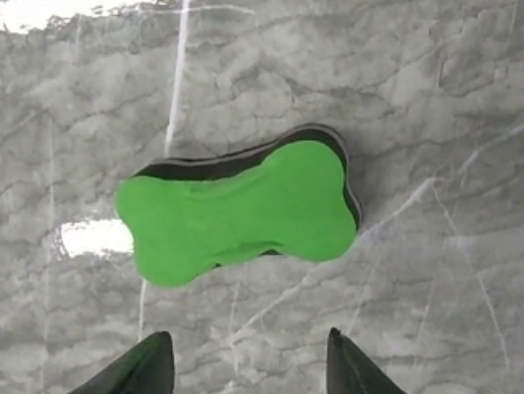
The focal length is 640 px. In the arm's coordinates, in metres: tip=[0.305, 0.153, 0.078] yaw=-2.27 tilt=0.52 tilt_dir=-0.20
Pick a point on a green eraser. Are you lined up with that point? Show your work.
Green eraser: at (279, 196)
Going straight down, the gripper lands at: (297, 266)
Error right in the image ≈ -0.006 m
Error up in the image ≈ 0.023 m
Image right, in the arm's axes = (cos(yaw), sin(yaw)) = (cos(-2.27), sin(-2.27)) = (-0.644, -0.765)
Image up, in the arm's axes = (-sin(yaw), cos(yaw)) = (0.765, -0.644)
Move = error right × image right + error up × image up = -0.006 × (-0.644, -0.765) + 0.023 × (0.765, -0.644) = (0.021, -0.010) m
Target = tip + move = (0.305, 0.153) + (0.021, -0.010) = (0.326, 0.143) m
Length of the move = √(0.021² + (-0.010)²) = 0.023 m
Lined up (within 0.02 m)? 0.023 ≥ 0.02, so no
